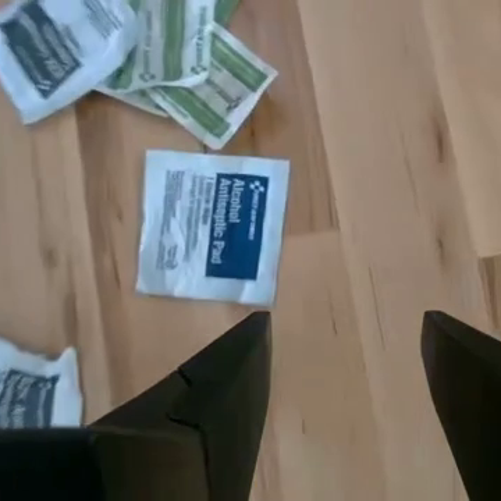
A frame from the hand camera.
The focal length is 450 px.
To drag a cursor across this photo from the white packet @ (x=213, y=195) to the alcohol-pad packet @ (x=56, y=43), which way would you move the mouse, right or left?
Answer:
left
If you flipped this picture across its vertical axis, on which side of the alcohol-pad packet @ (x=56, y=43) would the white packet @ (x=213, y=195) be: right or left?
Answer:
left
